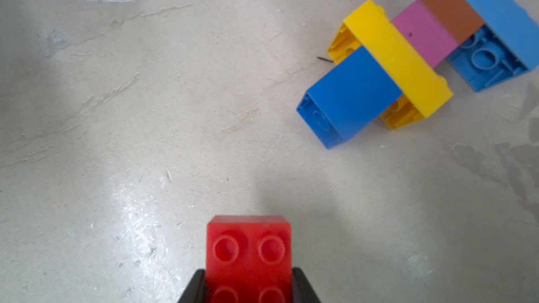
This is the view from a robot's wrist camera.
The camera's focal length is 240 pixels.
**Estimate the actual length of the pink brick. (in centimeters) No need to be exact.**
roughly 3 centimetres

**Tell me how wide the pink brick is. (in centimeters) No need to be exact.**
roughly 2 centimetres

